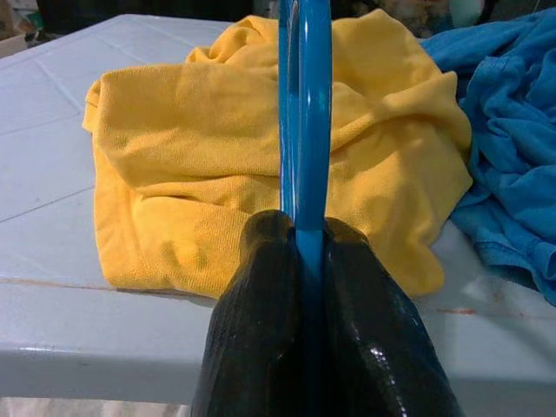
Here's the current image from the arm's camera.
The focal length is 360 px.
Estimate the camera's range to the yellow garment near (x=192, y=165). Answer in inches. 7.3 inches
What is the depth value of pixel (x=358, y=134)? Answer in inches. 7.4 inches
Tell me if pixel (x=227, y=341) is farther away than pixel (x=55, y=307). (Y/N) N
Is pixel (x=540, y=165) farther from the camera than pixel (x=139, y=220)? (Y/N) Y
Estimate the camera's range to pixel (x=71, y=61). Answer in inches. 17.8 inches
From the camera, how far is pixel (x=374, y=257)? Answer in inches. 2.9 inches
